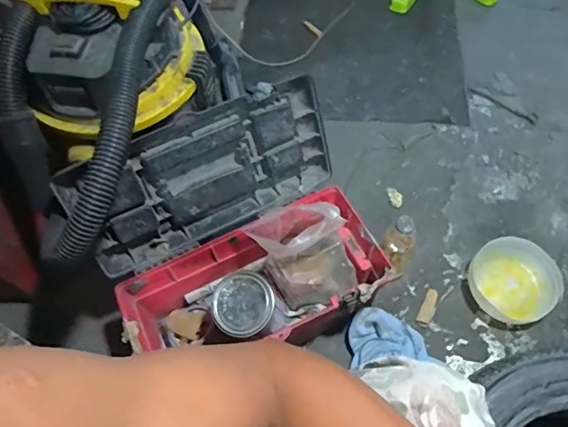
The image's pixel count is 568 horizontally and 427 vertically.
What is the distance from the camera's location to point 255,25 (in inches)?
52.46

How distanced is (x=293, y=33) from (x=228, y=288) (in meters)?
0.871

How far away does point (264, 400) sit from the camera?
1.042 feet

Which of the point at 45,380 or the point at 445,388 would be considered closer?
the point at 45,380

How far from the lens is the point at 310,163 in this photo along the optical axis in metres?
0.855

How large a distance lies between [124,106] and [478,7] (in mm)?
1181

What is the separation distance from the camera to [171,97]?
0.714 meters

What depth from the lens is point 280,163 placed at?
0.792 meters

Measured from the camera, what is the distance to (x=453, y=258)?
939 millimetres

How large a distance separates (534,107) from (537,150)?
13.4 cm

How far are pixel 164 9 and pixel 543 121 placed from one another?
0.921 m

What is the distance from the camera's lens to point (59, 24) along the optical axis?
67.2cm

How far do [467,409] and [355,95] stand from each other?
0.939 meters

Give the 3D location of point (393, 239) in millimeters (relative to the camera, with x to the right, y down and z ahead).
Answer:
(204, 48, 862)

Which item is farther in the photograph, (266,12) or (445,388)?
(266,12)

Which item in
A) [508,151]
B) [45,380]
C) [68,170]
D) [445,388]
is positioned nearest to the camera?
[45,380]

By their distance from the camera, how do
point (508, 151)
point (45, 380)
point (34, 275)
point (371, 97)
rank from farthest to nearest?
point (371, 97)
point (508, 151)
point (34, 275)
point (45, 380)

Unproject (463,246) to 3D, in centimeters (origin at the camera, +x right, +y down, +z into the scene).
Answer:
(37.3, 6.9, 96.0)

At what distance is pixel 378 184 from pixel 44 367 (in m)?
0.890

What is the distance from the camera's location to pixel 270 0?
4.733 feet

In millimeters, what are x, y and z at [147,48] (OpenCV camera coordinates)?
(-199, -241, 674)

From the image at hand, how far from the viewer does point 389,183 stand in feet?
3.407

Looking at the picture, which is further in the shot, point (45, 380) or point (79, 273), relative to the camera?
point (79, 273)
